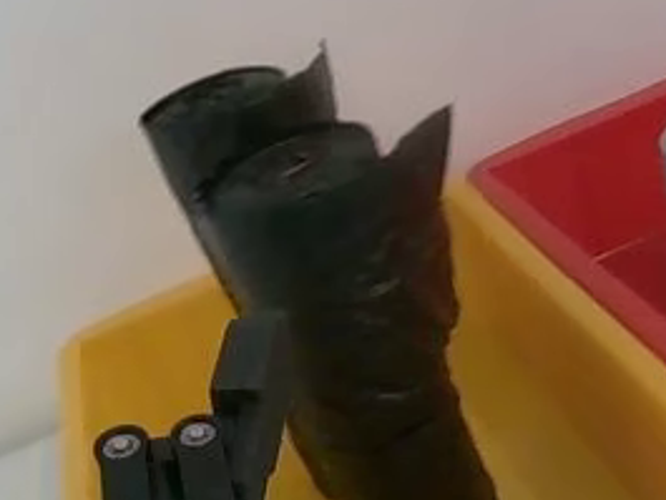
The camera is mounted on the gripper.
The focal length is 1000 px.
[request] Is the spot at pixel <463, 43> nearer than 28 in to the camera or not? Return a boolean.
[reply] true
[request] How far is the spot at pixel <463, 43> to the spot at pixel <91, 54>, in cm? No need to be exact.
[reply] approximately 17 cm
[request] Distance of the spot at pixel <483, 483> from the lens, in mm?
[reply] approximately 295 mm
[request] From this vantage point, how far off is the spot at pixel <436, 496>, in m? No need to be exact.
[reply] approximately 0.28 m
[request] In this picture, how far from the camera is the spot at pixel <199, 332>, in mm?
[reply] approximately 427 mm
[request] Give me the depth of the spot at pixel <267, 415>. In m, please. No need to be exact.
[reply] approximately 0.16 m
